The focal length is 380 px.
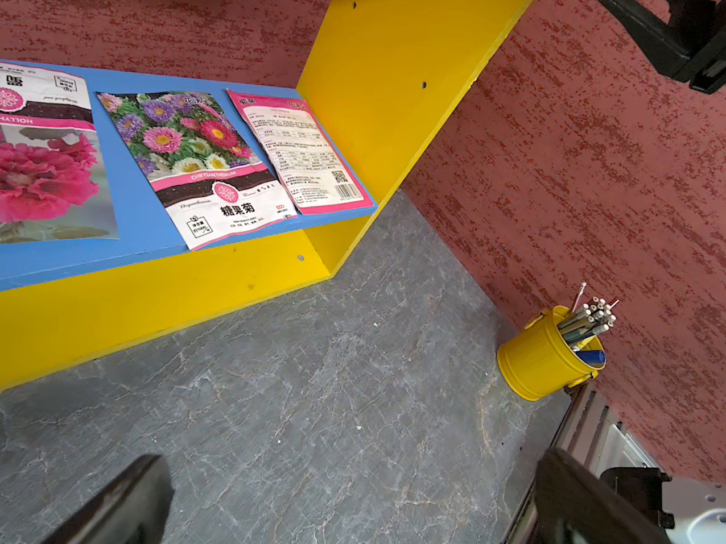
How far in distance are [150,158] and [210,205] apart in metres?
0.063

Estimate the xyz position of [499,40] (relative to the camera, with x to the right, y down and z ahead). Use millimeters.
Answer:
(115, -185, 321)

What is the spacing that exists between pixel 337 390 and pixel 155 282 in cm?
23.0

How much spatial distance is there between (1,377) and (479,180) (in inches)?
28.00

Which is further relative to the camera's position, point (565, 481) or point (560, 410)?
point (560, 410)

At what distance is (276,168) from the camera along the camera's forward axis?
38.1cm

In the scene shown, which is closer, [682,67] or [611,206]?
[682,67]

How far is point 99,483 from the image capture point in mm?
300

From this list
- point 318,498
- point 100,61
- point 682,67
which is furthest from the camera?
point 100,61

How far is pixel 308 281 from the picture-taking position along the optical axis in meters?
0.510

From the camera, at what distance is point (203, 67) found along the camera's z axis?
58.9 centimetres

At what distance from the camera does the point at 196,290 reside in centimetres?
42.0

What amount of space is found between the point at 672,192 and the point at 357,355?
0.502 metres

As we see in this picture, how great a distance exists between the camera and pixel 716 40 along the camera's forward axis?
212 millimetres

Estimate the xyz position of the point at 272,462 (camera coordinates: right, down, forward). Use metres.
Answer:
(-0.088, 0.170, 0.374)

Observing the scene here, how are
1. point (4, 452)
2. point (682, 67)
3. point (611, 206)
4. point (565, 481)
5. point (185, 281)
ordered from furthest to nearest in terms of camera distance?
1. point (611, 206)
2. point (185, 281)
3. point (4, 452)
4. point (682, 67)
5. point (565, 481)

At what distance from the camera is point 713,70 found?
23.0 centimetres

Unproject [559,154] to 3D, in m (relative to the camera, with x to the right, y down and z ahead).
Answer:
(0.322, -0.183, 0.636)

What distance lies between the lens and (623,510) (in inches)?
2.99

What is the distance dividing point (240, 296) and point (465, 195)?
496mm

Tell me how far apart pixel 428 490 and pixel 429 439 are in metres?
0.054

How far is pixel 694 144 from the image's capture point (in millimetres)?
531

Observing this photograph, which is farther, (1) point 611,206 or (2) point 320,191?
(1) point 611,206
